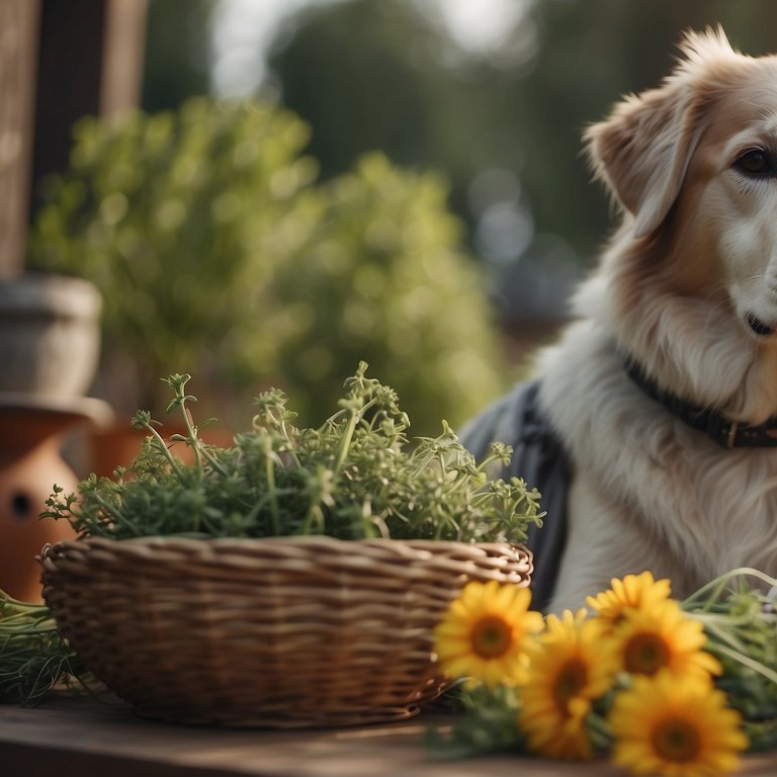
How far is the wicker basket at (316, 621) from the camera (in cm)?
93.9
